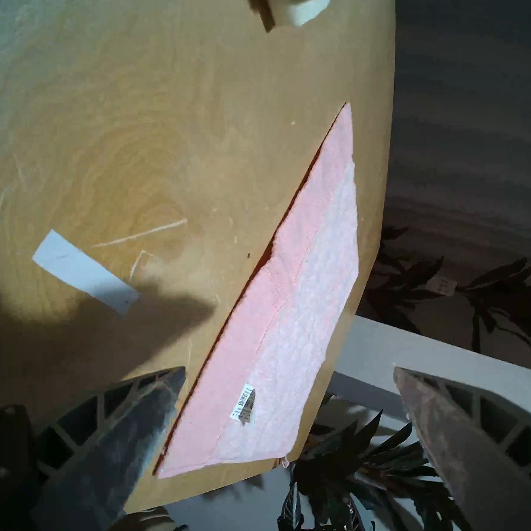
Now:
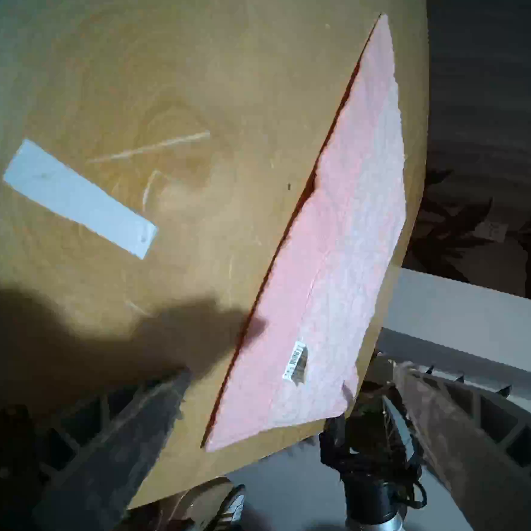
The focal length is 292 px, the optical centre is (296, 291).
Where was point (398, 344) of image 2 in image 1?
[350, 388]
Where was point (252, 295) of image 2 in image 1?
[209, 344]
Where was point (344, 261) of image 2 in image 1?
[295, 314]
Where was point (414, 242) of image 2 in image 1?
[369, 292]
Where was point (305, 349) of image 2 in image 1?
[253, 392]
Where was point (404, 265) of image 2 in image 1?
[358, 313]
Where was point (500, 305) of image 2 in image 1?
[445, 355]
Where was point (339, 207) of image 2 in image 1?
[292, 269]
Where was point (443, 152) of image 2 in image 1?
[401, 210]
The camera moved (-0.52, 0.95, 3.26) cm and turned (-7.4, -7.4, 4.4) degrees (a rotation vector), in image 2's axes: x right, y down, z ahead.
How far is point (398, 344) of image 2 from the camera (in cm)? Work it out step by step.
In image 1: (350, 388)
Lens distortion: small
With the camera's turn undone = (350, 388) rotated by (7.4, 7.4, -4.4) degrees = (394, 344)
Disparity in x = 394 - 398 = -4 px, too small to triangulate
Depth: about 107.1 cm
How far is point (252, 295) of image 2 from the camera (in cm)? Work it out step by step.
In image 1: (209, 344)
Lens distortion: small
With the camera's turn undone = (209, 344) rotated by (7.4, 7.4, -4.4) degrees = (252, 310)
Disparity in y = 310 - 295 = 15 px
Pixels from centre = 310 - 291 = 19 px
Depth = (focal length * move down - pixels from centre * move ahead) / disparity = (292 * 0.95 - 19 * 3.26) / 15 = (277.4 - 61.94) / 15 = 215.46 / 15 = 14.4 cm
